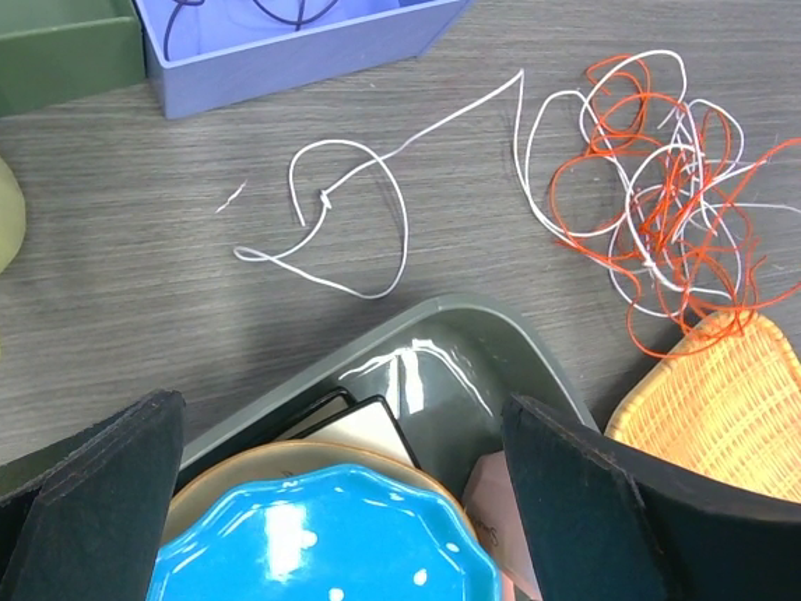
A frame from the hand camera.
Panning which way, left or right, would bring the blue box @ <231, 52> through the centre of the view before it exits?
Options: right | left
left
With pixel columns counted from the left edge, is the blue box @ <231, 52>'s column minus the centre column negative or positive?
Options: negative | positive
negative
